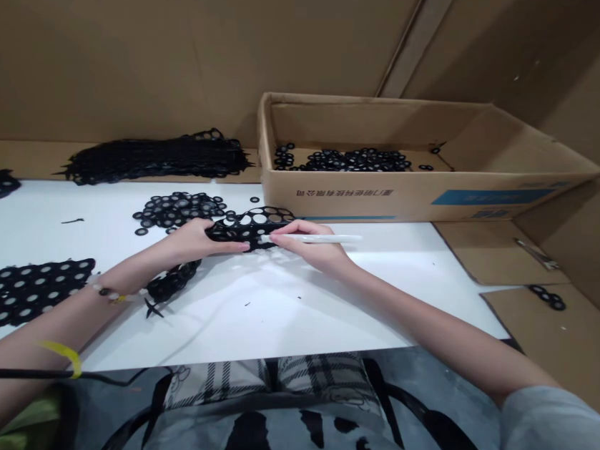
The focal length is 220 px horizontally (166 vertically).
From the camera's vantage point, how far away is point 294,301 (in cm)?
30.6

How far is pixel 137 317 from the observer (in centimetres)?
26.1

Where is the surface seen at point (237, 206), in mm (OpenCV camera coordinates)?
(-120, -46, 423)

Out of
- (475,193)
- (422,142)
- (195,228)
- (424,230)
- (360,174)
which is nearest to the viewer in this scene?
(195,228)

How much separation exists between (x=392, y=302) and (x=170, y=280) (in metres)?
0.290

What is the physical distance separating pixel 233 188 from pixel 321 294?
0.317 m

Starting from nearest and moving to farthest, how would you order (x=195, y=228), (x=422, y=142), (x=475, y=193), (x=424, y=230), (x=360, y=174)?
(x=195, y=228) → (x=360, y=174) → (x=475, y=193) → (x=424, y=230) → (x=422, y=142)

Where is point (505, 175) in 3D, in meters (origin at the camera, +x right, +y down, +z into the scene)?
(0.284, -0.091, 0.330)

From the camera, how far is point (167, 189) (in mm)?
423

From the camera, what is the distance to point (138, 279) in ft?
0.766

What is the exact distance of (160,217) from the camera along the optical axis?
14.42 inches

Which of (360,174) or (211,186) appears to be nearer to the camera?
(360,174)

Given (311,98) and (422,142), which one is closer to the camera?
(311,98)

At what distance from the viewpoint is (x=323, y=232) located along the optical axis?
298mm

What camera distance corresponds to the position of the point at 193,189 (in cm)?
43.3

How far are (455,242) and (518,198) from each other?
12.9 centimetres

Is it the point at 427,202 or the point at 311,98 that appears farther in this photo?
the point at 311,98

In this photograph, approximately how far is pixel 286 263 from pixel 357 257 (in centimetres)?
12.0

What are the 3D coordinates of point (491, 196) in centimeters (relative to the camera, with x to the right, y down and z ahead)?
(30.0, -5.9, 37.2)

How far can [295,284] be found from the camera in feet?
1.067

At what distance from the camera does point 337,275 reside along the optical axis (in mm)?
275

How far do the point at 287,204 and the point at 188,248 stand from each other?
0.161m

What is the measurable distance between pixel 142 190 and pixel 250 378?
504 millimetres
